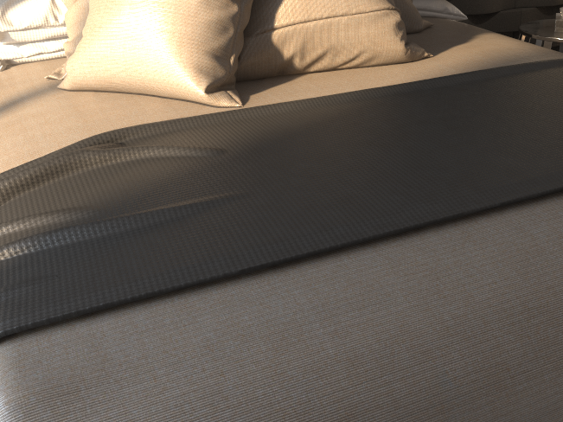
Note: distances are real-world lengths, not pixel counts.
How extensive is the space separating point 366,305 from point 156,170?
0.53 metres

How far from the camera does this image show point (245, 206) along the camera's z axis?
1.24 metres

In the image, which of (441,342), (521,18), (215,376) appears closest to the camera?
(215,376)

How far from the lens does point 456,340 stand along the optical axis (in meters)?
1.03

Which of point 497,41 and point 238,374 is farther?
point 497,41

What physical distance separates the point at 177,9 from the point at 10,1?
29.7 inches

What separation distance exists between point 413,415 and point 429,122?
29.1 inches

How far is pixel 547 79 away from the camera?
5.92 ft

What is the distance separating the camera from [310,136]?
1.51m

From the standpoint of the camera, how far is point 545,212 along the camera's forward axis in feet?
4.05

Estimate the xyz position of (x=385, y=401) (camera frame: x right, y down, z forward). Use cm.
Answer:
(13, 24, 97)

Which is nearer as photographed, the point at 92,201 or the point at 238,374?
the point at 238,374

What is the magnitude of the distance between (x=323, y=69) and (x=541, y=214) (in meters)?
0.94

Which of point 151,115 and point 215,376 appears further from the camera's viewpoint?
point 151,115

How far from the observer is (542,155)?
4.51 ft

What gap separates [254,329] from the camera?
1.01 m

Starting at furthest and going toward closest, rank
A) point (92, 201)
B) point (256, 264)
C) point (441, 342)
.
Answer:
1. point (92, 201)
2. point (256, 264)
3. point (441, 342)

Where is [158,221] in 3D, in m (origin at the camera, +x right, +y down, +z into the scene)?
(-0.19, 0.02, 1.22)

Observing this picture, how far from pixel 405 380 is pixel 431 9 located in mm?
2016

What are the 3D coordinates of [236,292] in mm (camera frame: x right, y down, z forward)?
(-62, 114, 1077)

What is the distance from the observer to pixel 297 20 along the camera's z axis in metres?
1.92

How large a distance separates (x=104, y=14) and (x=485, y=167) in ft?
3.32

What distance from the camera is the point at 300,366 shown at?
0.98 m
